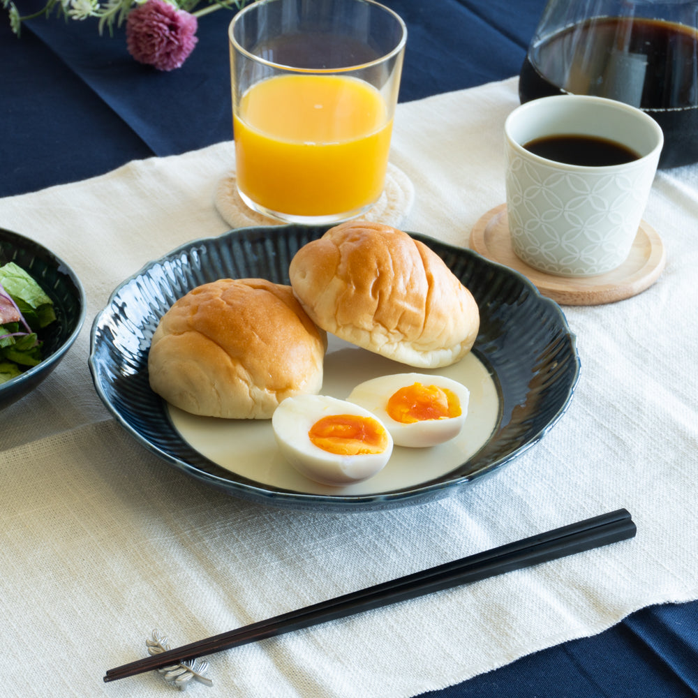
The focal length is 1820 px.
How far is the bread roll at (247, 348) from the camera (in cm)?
82.1
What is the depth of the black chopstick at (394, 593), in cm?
77.1
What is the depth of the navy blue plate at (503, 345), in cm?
85.7
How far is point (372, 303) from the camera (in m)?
0.839
